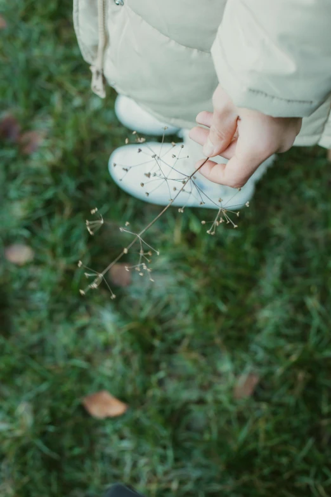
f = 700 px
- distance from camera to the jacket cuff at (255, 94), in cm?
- Somewhere near 53.7 centimeters.
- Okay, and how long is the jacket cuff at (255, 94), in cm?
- Roughly 8.0 centimeters at its longest.
